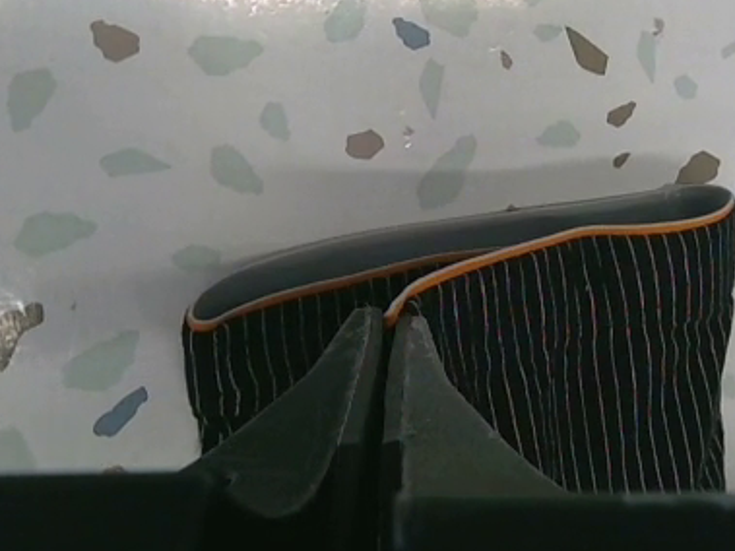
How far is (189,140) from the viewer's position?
0.19 m

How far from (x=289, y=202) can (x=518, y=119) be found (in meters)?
0.07

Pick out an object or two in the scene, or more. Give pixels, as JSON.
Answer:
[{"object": "underwear", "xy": [613, 356]}]

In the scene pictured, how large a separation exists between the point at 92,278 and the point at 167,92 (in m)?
0.05

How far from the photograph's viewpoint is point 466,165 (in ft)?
0.69

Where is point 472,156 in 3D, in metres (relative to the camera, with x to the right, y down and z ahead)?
(0.030, -0.034, 0.210)

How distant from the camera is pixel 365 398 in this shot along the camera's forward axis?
0.330 ft

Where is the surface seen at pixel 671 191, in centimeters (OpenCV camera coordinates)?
(9.4, -2.6, 22.5)

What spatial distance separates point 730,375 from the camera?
260 millimetres

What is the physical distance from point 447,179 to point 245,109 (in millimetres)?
58

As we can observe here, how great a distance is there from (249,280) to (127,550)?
0.541 ft

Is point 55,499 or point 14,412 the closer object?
point 55,499

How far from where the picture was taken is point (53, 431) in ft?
0.66

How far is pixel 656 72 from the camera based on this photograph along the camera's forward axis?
0.22 meters

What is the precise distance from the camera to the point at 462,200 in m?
0.21

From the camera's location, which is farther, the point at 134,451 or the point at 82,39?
the point at 134,451

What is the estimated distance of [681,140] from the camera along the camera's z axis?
0.23 m
